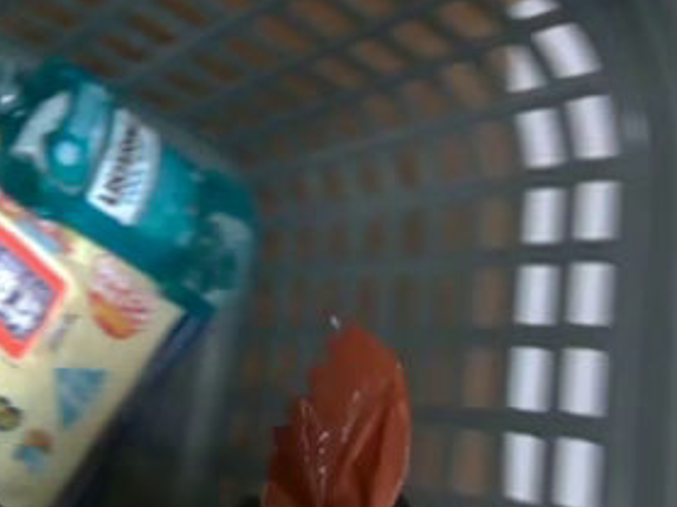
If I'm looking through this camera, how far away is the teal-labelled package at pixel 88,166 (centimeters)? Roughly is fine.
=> It's roughly 35cm from the lens.
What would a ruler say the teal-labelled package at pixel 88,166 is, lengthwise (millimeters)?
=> It's 144mm long.
